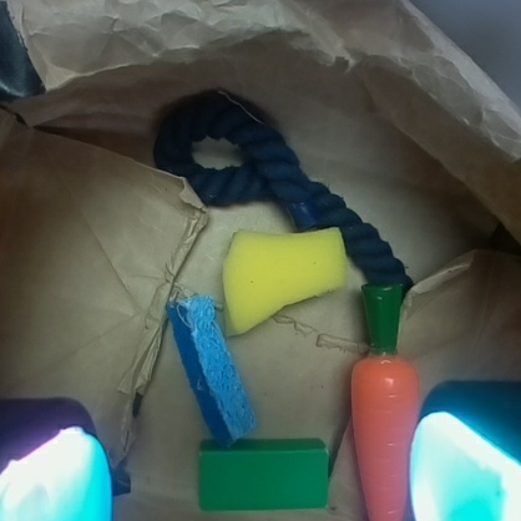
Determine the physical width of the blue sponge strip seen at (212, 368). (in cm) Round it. ~2 cm.
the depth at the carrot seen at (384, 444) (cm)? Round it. ~17 cm.
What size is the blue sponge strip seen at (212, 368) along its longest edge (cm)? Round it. ~7 cm.
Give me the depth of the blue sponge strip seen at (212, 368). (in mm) ~175 mm.
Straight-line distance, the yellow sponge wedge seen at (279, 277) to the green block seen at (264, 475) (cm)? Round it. ~9 cm.
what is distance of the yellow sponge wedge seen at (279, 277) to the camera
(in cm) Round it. ~17 cm.
